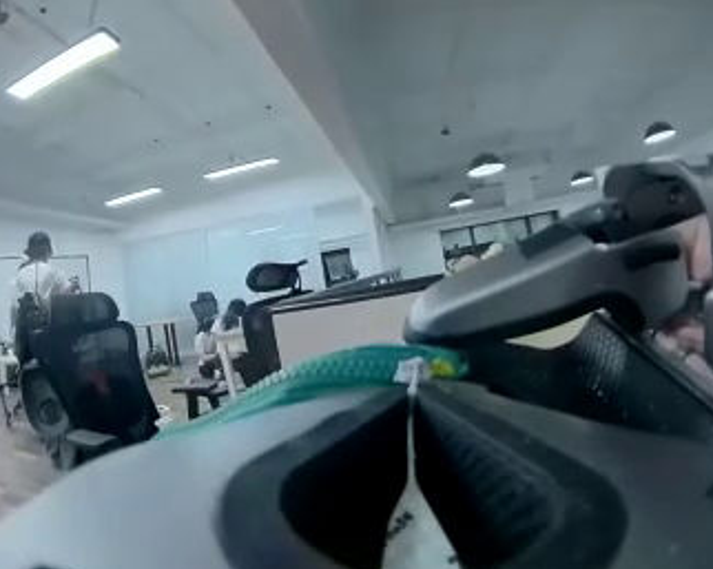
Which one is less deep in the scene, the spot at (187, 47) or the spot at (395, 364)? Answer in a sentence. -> The spot at (395, 364) is closer to the camera.
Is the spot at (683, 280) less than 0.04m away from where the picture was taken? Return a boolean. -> False
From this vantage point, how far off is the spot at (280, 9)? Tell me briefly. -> Somewhere near 1.07m.
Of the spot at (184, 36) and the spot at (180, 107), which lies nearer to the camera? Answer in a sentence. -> It's the spot at (184, 36).
